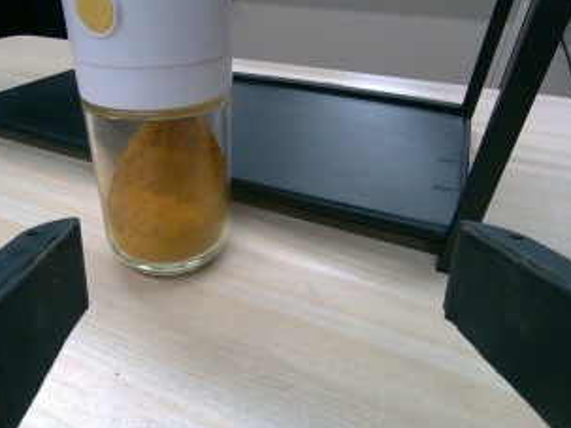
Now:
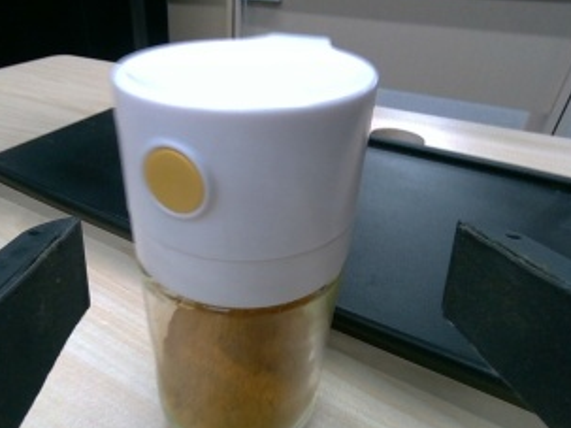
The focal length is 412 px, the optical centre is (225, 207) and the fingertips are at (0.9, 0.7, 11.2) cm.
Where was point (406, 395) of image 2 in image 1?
[303, 240]
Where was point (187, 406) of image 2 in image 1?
[126, 225]
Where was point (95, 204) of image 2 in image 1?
[55, 131]
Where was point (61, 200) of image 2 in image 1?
[23, 131]
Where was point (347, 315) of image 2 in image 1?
[258, 187]
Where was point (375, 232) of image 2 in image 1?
[294, 143]
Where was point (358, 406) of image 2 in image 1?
[265, 247]
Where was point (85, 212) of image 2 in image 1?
[46, 137]
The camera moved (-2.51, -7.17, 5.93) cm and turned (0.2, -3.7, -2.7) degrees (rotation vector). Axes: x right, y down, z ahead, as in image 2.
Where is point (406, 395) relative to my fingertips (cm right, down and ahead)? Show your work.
Match in image 1: (303, 240)
Lens distortion: small
Without the rotation = (303, 240) rotated by (-0.2, 3.7, 2.7) degrees = (329, 246)
Shift in y = 246 - 395 = -149 px
Pixels from centre = 246 - 207 = 39 px
Depth = (focal length × move down - pixels from centre × move ahead) / shift = (412 × (-7.17) - 39 × 5.93) / (-149) = (-2954.04 - 231.27) / (-149) = -3185.31 / (-149) = 21.4 cm
Right of the camera = (x - centre x) × depth / focal length = (406 - 225) × 21.4 / 412 = 9.4 cm
Down from the camera = (y - centre y) × depth / focal length = (395 - 207) × 21.4 / 412 = 9.8 cm
From the fingertips = (right, down, depth) - fingertips = (9.4, 9.8, 21.4) - (0.9, 0.7, 11.2) = (8.5, 9.1, 10.2) cm
Between the fingers? no
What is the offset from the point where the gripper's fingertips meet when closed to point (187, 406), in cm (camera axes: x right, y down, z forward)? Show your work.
Match in image 1: (126, 225)
Lens distortion: small
Without the rotation = (126, 225) rotated by (-0.2, 3.7, 2.7) degrees = (153, 222)
Shift in y = 222 - 406 = -184 px
Pixels from centre = 222 - 207 = 15 px
Depth = (focal length × move down - pixels from centre × move ahead) / shift = (412 × (-7.17) - 15 × 5.93) / (-184) = (-2954.04 - 88.95) / (-184) = -3042.99 / (-184) = 16.5 cm
Right of the camera = (x - centre x) × depth / focal length = (187 - 225) × 16.5 / 412 = -1.5 cm
Down from the camera = (y - centre y) × depth / focal length = (406 - 207) × 16.5 / 412 = 8.0 cm
From the fingertips = (right, down, depth) - fingertips = (-1.5, 8.0, 16.5) - (0.9, 0.7, 11.2) = (-2.4, 7.3, 5.3) cm
Between the fingers? no
